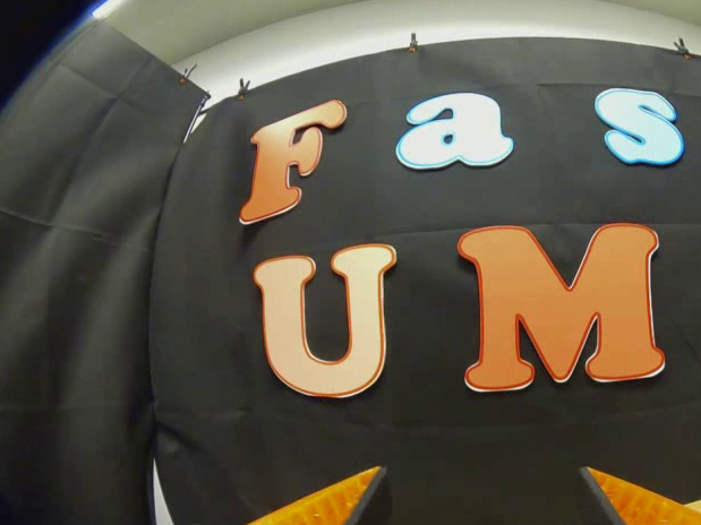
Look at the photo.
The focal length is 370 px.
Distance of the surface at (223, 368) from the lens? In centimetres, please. It's roughly 78.3 cm from the lens.
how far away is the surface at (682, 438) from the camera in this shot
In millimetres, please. 370 mm.
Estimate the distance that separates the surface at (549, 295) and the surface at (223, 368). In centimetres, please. Roughly 71.6 cm.
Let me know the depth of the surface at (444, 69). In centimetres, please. The depth is 75.5 cm.
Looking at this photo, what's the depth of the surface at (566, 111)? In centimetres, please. Close to 60.9 cm.
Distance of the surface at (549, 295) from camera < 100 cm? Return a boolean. True
